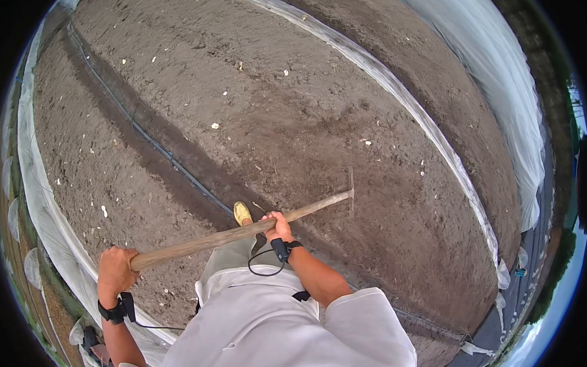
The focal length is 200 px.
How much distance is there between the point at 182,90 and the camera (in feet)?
3.409

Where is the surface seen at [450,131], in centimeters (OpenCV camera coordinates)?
(163.8, -54.3, 151.6)

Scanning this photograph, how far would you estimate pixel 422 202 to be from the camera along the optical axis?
1408 mm

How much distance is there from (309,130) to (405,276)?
4.908 feet

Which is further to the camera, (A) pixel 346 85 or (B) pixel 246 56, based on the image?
(A) pixel 346 85

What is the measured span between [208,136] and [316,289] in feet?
3.296

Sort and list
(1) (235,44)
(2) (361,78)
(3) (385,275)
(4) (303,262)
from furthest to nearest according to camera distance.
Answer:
(3) (385,275), (2) (361,78), (1) (235,44), (4) (303,262)

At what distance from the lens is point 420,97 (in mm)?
1466

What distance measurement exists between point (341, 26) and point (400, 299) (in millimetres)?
2727

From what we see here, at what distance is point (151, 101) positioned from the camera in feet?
3.292

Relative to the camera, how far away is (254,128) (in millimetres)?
1124

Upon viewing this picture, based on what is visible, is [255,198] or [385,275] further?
[385,275]

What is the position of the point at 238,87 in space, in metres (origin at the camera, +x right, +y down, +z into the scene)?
(-0.345, -0.609, 1.110)

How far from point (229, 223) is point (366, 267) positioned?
3.528ft

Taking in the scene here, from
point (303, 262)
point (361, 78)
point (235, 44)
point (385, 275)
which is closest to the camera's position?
point (303, 262)

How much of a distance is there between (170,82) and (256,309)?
1403mm

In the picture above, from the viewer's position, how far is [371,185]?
1.303 m

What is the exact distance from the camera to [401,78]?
1.428 metres

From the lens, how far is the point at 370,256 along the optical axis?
4.370 feet

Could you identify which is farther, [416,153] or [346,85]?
[416,153]

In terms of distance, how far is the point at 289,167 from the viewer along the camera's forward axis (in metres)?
1.197

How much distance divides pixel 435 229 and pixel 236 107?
194.9cm

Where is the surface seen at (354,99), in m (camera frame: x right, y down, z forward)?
(0.430, -0.590, 1.255)
